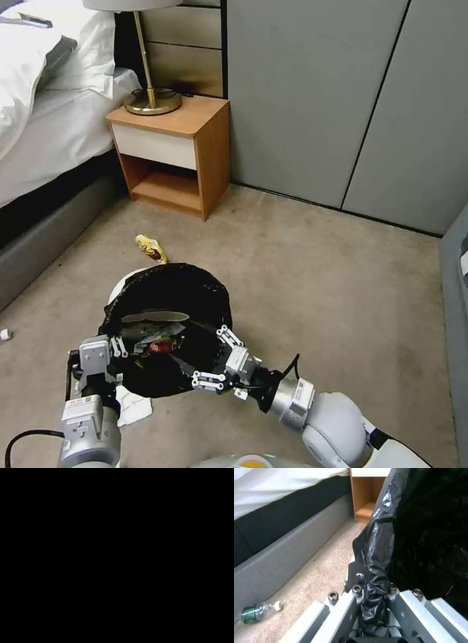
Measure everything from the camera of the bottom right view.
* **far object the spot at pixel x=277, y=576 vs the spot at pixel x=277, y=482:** The spot at pixel x=277, y=576
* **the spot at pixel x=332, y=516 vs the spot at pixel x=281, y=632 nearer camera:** The spot at pixel x=281, y=632
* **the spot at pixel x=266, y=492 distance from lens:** 47.2 centimeters
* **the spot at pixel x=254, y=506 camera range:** 46.0 centimeters
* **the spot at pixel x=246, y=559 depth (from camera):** 50.0 centimeters
